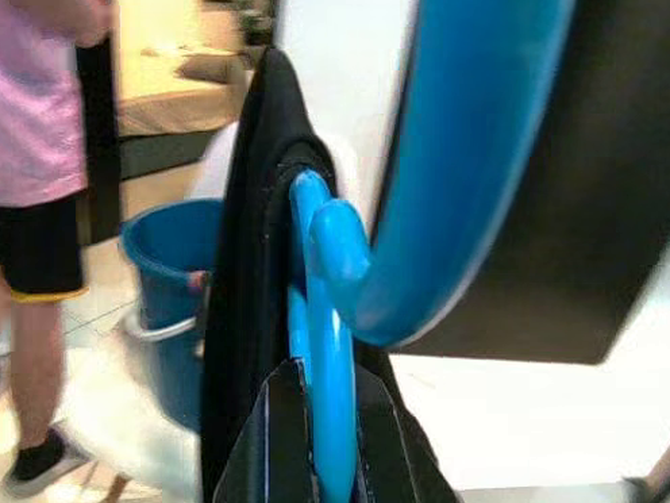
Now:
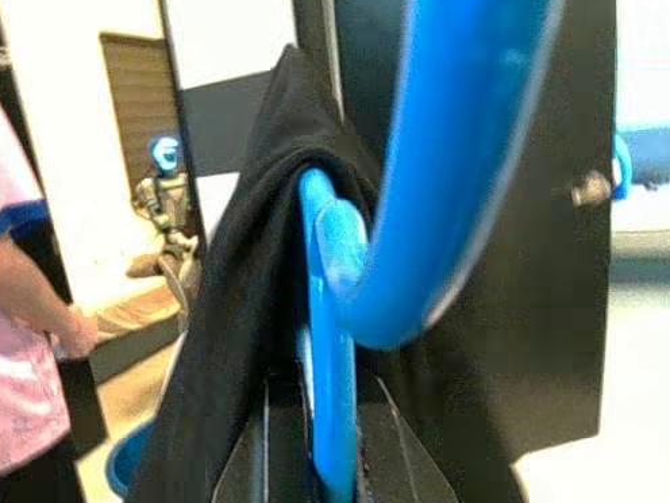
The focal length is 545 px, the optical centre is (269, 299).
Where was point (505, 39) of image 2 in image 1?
on the gripper
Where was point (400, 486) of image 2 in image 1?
on the gripper
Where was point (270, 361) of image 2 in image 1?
on the gripper
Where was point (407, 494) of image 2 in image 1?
on the gripper
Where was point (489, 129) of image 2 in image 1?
on the gripper
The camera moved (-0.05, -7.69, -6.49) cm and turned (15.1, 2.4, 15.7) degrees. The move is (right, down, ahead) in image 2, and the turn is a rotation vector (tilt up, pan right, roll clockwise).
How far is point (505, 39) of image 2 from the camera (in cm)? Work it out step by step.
In image 1: it moves with the camera, so can't triangulate
Depth by eye ≈ 6.0 cm
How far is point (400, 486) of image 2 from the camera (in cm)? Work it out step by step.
In image 1: it moves with the camera, so can't triangulate
Depth by eye ≈ 6.8 cm
